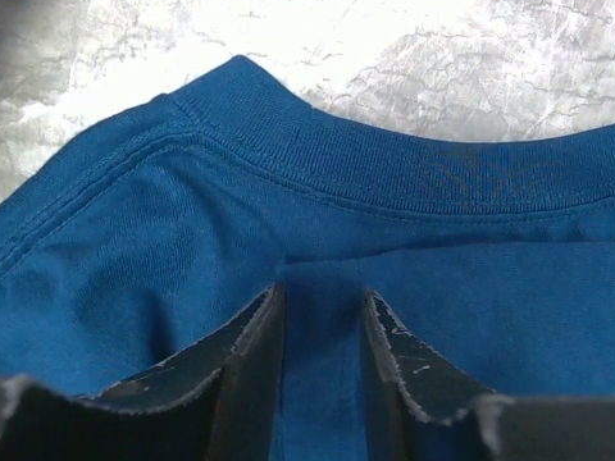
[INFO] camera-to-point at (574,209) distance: 15.3 cm
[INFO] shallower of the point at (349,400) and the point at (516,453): the point at (516,453)
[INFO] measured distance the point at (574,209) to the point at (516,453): 14.4 cm
